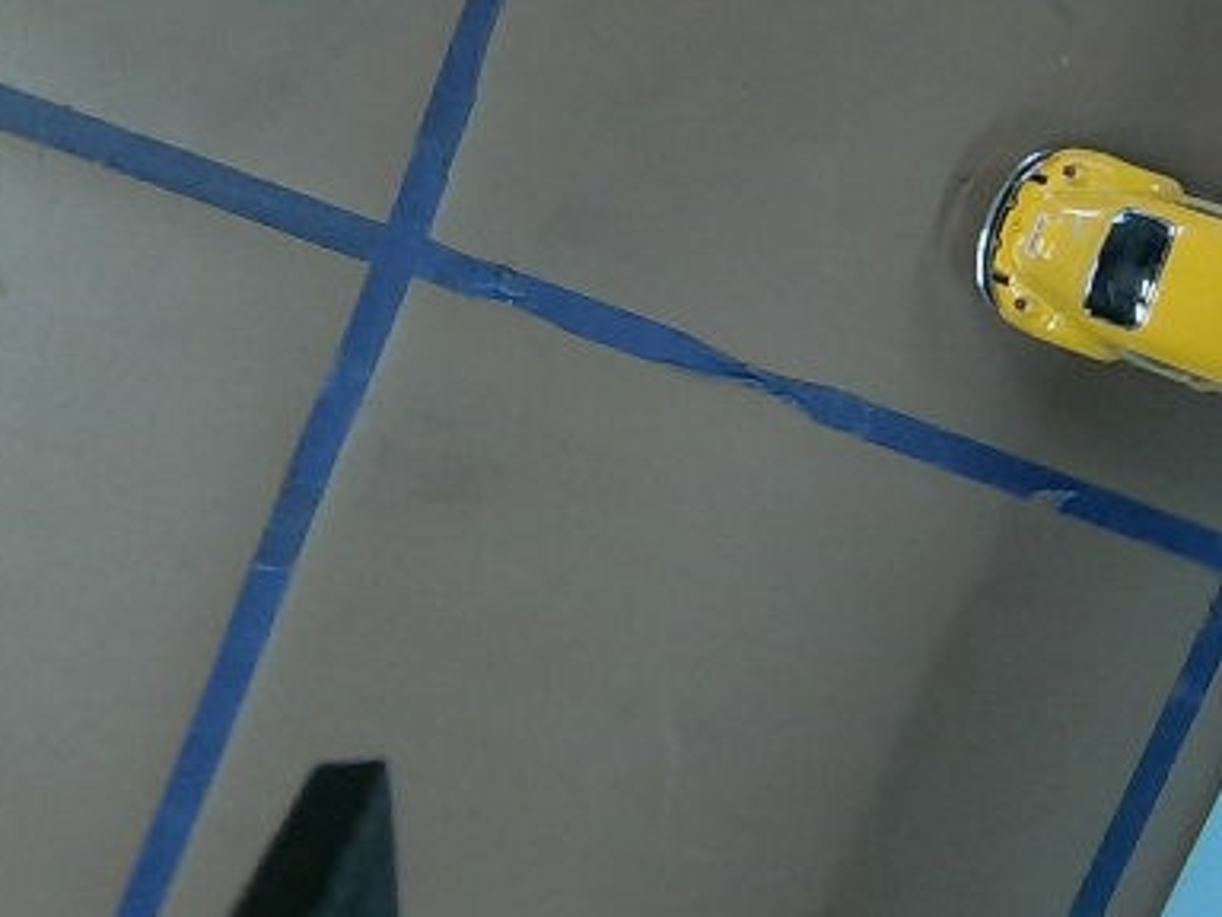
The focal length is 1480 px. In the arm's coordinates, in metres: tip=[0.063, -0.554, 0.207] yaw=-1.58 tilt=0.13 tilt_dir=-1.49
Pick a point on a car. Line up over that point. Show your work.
Car: pixel (1109, 262)
Where the gripper would land: (659, 405)
Gap right in the image ~ 0.104 m
Gap up in the image ~ 0.035 m
Image right, in the arm's axes = (cos(yaw), sin(yaw)) = (cos(-1.58), sin(-1.58)) = (-0.009, -1.000)
Image up, in the arm's axes = (-sin(yaw), cos(yaw)) = (1.000, -0.009)
Move = gap right * image right + gap up * image up = 0.104 * (-0.009, -1.000) + 0.035 * (1.000, -0.009) = (0.034, -0.104) m
Target = tip + move = (0.063, -0.554) + (0.034, -0.104) = (0.097, -0.658) m
Length of the move = sqrt(0.034**2 + (-0.104)**2) = 0.109 m
Lined up already (within 0.02 m)? 0.109 >= 0.02, so no
